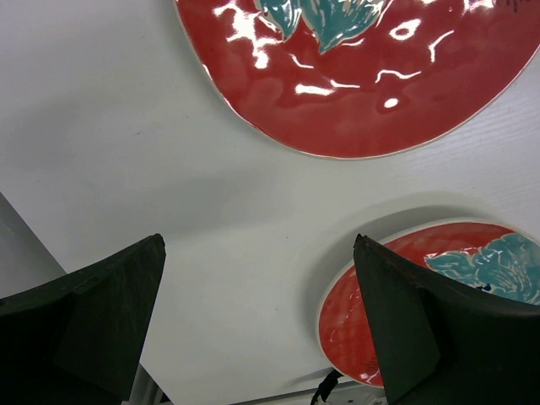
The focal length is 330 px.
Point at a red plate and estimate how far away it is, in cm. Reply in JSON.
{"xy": [389, 90], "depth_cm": 21.1}
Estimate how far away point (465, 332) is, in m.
0.065
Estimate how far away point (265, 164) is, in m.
0.251
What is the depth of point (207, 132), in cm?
23.8
